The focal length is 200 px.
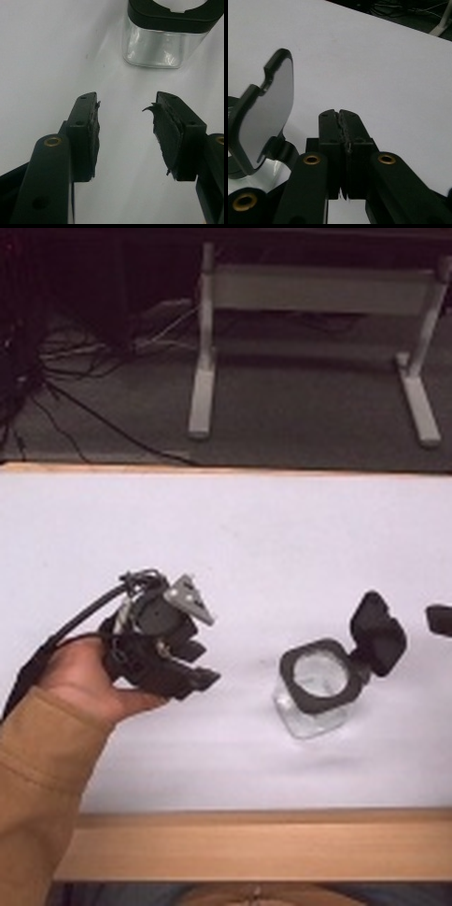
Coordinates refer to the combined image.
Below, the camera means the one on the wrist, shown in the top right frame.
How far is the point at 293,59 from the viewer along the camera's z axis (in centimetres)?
36.1

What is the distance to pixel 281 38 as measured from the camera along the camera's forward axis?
39.9 centimetres

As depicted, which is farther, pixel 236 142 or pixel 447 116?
pixel 447 116

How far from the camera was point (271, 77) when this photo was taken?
11.5 centimetres

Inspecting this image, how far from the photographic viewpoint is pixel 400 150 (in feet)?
0.857

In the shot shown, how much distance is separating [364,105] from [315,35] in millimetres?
197

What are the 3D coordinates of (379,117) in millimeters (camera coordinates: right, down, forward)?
(55, 7, 291)

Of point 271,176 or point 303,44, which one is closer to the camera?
point 271,176

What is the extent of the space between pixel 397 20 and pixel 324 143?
1757 millimetres

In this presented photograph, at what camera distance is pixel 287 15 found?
454 millimetres

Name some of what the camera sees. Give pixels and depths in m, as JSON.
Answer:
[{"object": "lid", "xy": [263, 112], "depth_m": 0.121}]

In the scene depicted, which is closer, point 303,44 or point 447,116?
point 447,116

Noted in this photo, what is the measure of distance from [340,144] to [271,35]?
39.3cm

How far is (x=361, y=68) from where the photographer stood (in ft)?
1.147

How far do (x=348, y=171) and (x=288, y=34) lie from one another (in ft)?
1.293

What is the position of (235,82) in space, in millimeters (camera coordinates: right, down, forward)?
(-176, -49, 323)

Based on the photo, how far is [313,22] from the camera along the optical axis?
1.432 feet

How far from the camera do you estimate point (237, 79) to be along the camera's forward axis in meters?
0.327
